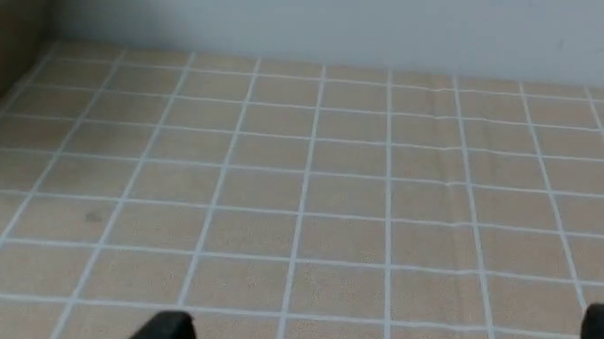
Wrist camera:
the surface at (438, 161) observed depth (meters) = 0.486
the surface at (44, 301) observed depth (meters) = 0.377
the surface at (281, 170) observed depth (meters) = 0.472
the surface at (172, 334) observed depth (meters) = 0.106
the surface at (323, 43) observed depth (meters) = 0.586
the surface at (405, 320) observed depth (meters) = 0.371
